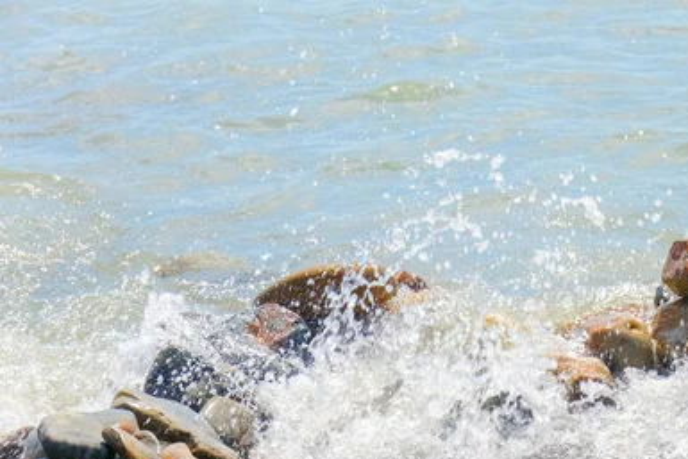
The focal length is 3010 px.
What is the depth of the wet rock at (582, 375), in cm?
1507.6
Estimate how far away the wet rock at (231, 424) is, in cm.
1365.9
